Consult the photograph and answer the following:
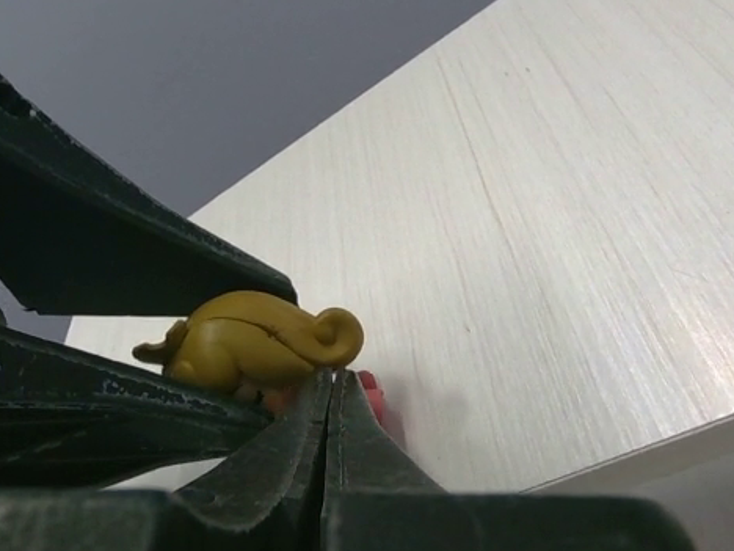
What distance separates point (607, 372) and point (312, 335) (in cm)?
6.9

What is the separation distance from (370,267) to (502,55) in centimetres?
9.6

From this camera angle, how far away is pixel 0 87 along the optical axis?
13.3 cm

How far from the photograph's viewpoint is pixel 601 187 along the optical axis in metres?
0.168

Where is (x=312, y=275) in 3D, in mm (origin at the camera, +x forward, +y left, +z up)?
(224, 20, 0)

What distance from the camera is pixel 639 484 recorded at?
0.130 meters

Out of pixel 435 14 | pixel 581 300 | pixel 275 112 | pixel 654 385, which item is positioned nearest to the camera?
pixel 654 385

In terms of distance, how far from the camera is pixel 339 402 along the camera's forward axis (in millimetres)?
116

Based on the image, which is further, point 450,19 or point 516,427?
point 450,19

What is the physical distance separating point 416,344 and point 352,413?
0.068 metres

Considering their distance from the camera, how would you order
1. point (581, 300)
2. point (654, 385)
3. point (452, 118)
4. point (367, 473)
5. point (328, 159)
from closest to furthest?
1. point (367, 473)
2. point (654, 385)
3. point (581, 300)
4. point (452, 118)
5. point (328, 159)

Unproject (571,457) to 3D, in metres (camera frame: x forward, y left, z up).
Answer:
(0.130, -0.044, -0.039)

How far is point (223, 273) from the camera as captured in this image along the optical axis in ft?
0.516

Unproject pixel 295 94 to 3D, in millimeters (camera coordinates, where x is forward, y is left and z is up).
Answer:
(485, 56, 140)

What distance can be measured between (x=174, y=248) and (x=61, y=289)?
0.039 metres

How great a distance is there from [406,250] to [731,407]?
10.7cm

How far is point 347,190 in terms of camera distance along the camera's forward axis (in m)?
0.243

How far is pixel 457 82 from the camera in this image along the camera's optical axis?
0.239 metres

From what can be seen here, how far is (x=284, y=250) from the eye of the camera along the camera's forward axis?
0.245 m

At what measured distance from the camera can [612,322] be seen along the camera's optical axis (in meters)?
0.143

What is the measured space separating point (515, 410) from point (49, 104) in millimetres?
447

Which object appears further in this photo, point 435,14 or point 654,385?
point 435,14

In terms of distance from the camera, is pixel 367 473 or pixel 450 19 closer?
pixel 367 473
